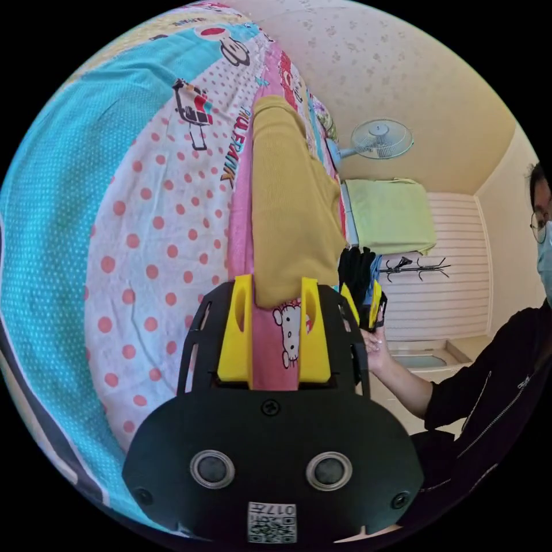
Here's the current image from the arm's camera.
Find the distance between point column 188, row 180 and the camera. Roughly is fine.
I'd estimate 4 inches.
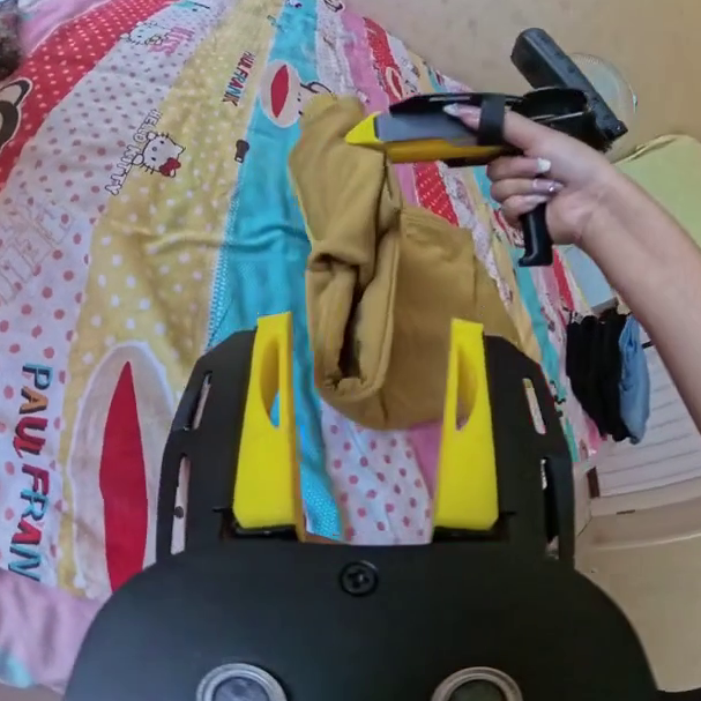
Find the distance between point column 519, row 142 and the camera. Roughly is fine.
I'd estimate 7 inches.
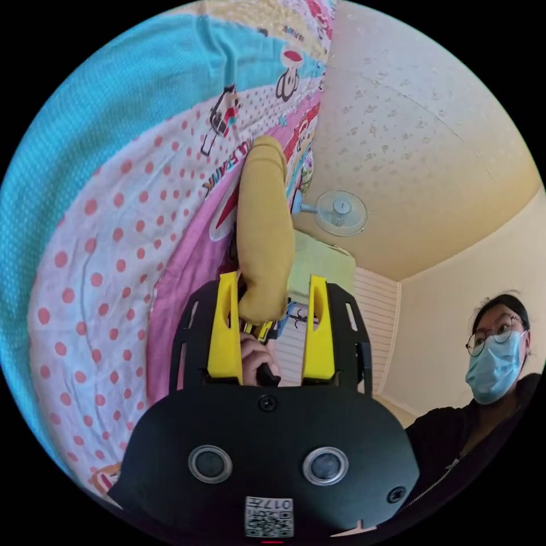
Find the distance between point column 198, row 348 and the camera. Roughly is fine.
I'd estimate 3 inches.
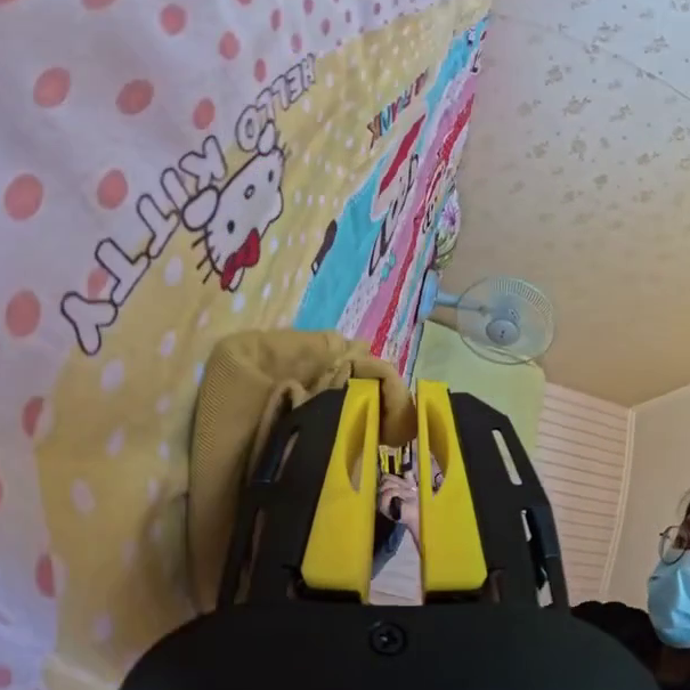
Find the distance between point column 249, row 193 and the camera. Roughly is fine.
I'd estimate 4 inches.
